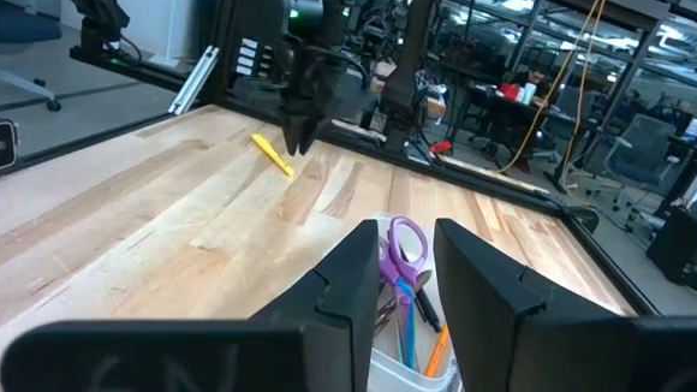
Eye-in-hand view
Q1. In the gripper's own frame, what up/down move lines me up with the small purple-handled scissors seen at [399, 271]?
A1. For the arm to point straight at the small purple-handled scissors seen at [399, 271], its up/down shift in the gripper's own frame is 15.7 cm down.

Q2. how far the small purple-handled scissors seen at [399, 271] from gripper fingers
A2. Around 26.5 cm to the small purple-handled scissors seen at [399, 271].

